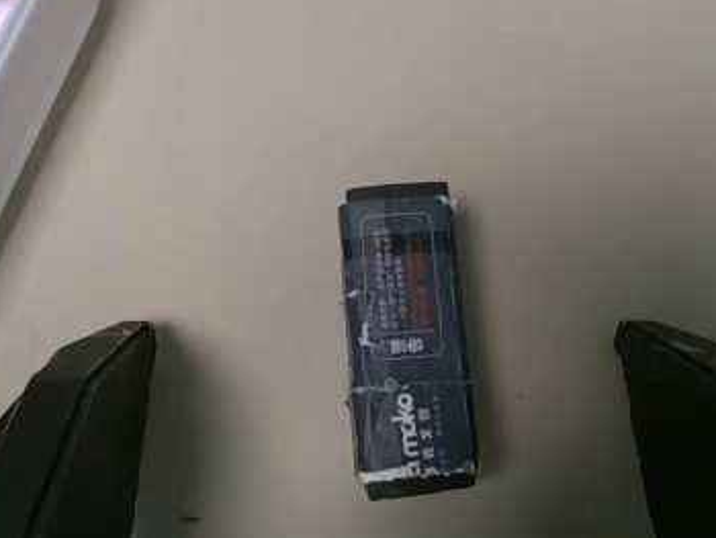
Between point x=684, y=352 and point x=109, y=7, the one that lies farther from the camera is point x=109, y=7.
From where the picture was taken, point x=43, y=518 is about 77mm away.
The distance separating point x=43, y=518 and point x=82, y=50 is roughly 80mm.
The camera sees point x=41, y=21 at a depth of 116mm.
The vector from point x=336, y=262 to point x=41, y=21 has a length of 55mm.
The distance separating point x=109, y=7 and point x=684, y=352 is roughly 101mm.
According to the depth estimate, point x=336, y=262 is 123mm from the camera.
